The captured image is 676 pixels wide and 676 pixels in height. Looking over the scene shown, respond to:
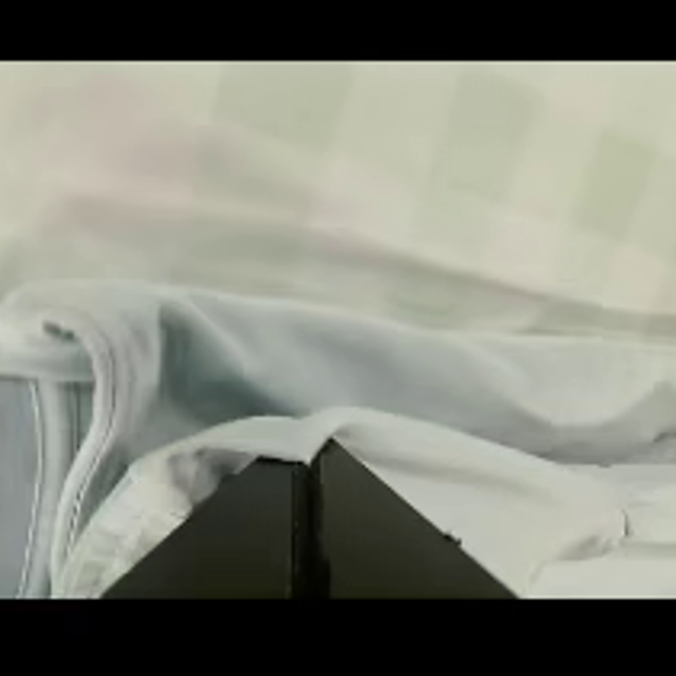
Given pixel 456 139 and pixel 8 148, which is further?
pixel 456 139

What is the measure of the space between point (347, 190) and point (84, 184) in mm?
80

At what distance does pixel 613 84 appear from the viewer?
28.5 cm

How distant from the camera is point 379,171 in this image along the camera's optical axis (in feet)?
0.788

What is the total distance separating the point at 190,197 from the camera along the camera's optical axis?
8.17 inches

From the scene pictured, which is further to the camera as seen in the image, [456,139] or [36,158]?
[456,139]

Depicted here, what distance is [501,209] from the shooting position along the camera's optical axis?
0.276 m

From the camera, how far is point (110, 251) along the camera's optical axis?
199 mm

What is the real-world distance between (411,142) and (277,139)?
0.049 m

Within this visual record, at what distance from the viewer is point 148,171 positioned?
0.652 feet

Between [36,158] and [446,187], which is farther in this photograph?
[446,187]

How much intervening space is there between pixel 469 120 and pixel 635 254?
12.1 centimetres

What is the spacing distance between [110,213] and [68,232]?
0.038ft

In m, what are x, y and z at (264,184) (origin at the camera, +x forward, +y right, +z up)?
(0.219, -0.021, 0.044)

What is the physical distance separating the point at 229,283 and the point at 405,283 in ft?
0.221

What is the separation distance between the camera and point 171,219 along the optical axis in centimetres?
20.6

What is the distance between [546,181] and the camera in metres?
0.284

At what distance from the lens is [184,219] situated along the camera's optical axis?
0.208 m

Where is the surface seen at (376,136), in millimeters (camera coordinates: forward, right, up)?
(235, 12, 61)

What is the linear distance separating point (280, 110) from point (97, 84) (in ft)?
0.168

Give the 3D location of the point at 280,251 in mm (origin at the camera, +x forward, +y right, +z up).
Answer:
(229, -17, 26)
